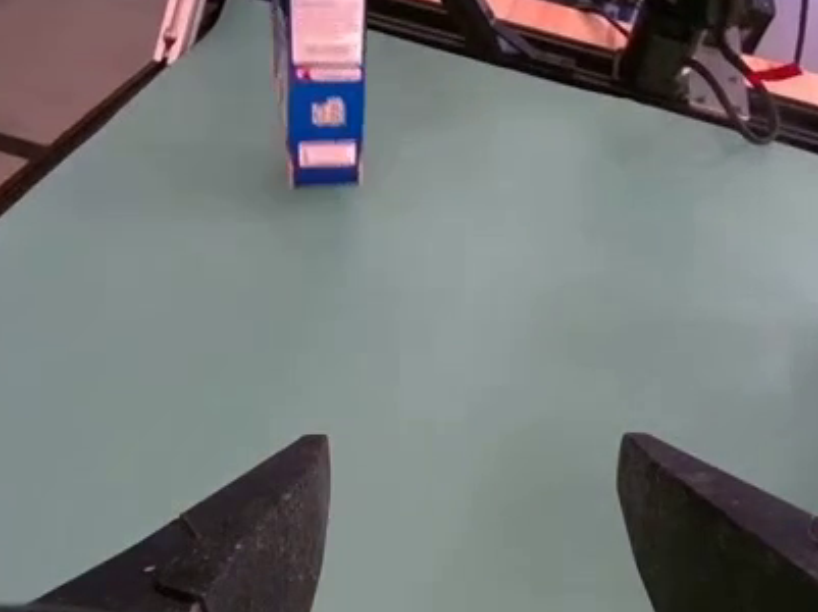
offset from gripper axis to the blue cereal box seen at 325,117 ... 7.1cm left; 5.1cm up.
the blue cereal box seen at 325,117 axial distance ahead of gripper ... 31.2cm.
